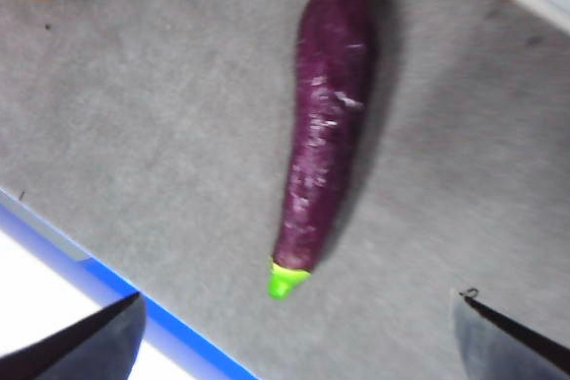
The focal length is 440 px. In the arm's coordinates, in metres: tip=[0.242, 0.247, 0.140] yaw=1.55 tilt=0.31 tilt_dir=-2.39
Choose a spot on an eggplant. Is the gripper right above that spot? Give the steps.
Eggplant: pixel (337, 34)
Spot straight below the gripper: (351, 229)
Error right in the image ≈ -0.006 m
Error up in the image ≈ 0.101 m
Image right, in the arm's axes = (cos(yaw), sin(yaw)) = (cos(1.55), sin(1.55)) = (0.021, 1.000)
Image up, in the arm's axes = (-sin(yaw), cos(yaw)) = (-1.000, 0.021)
Move = error right × image right + error up × image up = -0.006 × (0.021, 1.000) + 0.101 × (-1.000, 0.021) = (-0.101, -0.004) m
Goal = tip + move = (0.242, 0.247) + (-0.101, -0.004) = (0.141, 0.243) m
Length of the move = √((-0.101)² + (-0.004)²) = 0.101 m
Lined up (within 0.02 m)? 0.101 ≥ 0.02, so no
